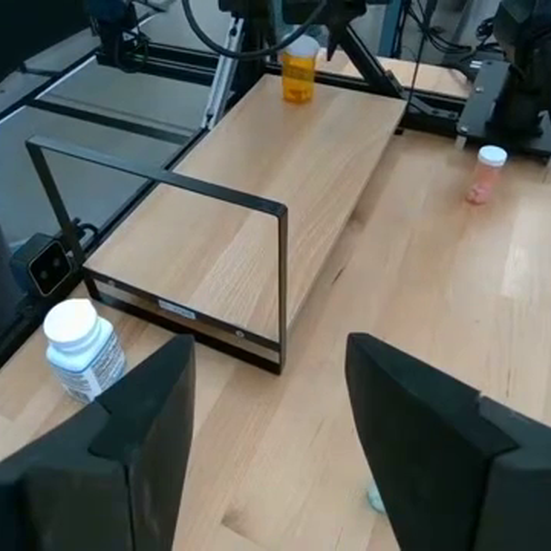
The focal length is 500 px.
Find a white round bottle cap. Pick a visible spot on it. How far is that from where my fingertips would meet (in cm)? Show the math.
Where the fingertips would meet: at (280, 356), depth ≈ 10.9 cm
White round bottle cap: at (72, 316), depth ≈ 36.8 cm
Ahead = object depth − fingertip depth = 36.8 − 10.9 = 25.9 cm
Right of the fingertips ≈ -12.9 cm
Down from the fingertips ≈ 1.4 cm
Distance = √(ahead² + right² + down²) = √(25.9² + (-12.9)² + 1.4²) = 29.0 cm
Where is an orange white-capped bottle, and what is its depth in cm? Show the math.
Location: (495, 155)
Opposite edges: (474, 202), (496, 147)
Span in pixels = √((496 − 474)² + (202 − 147)²) = 59 px
Real span ≈ 6.4 cm
Distance = focal length × real span / span in pixels = 500 × 6.4 / 59 = 54.2 cm
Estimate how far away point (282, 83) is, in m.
0.64
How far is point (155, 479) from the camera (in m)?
0.07
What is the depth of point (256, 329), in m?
0.40
